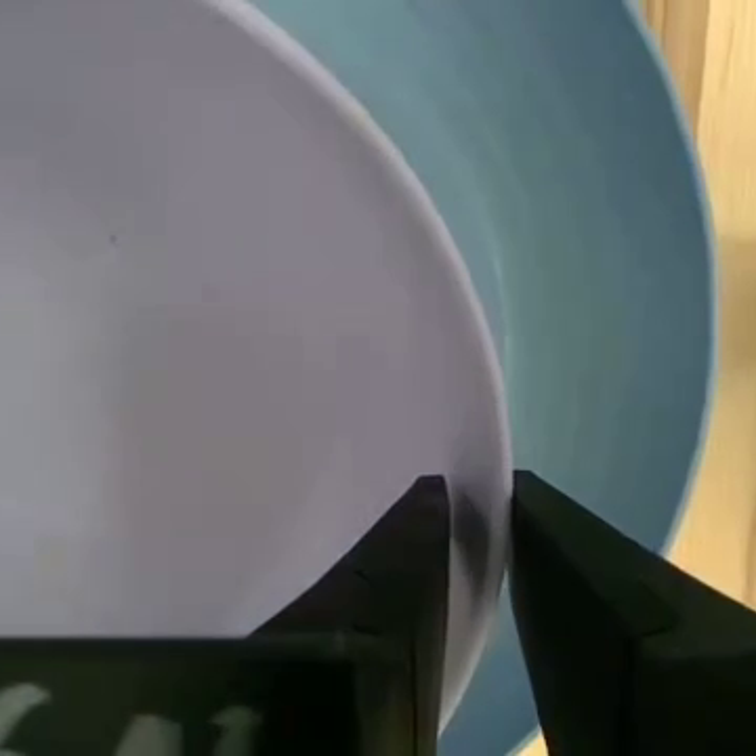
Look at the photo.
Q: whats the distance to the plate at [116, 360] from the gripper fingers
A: Roughly 88mm
